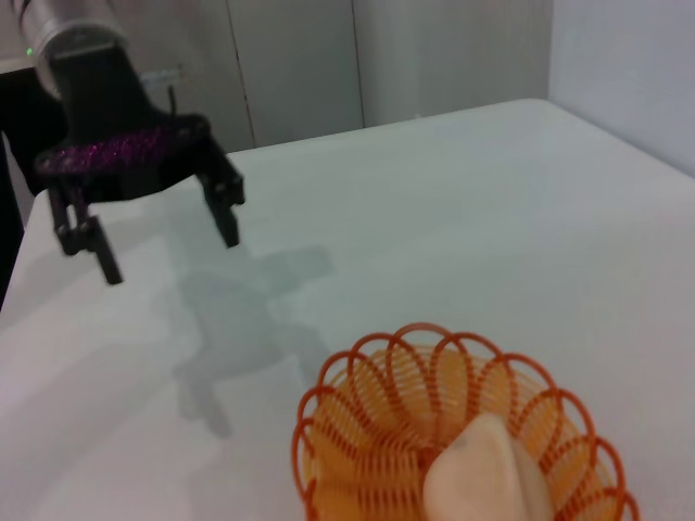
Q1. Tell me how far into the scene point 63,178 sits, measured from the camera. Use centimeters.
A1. 30.9cm.

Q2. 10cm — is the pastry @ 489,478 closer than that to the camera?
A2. Nope.

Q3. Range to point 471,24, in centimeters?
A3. 104.3cm.

